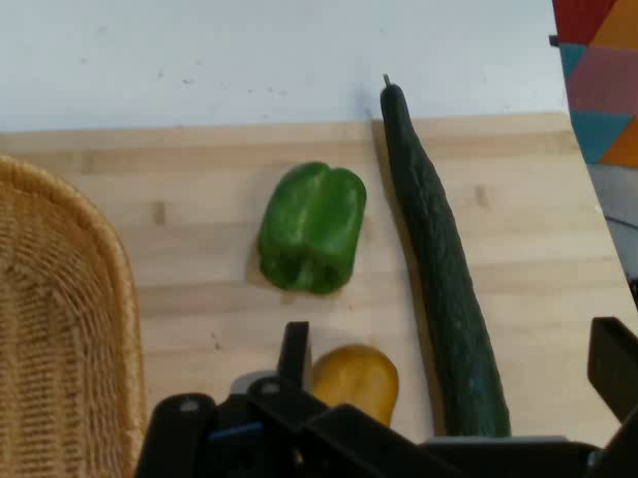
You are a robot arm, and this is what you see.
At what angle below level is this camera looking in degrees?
~58 deg

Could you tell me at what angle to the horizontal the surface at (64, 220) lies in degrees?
~79 deg

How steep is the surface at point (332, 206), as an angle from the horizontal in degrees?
~1 deg

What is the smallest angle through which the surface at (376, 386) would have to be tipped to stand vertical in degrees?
~76 deg

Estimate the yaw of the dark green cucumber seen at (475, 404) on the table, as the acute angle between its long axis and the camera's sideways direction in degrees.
~82 deg

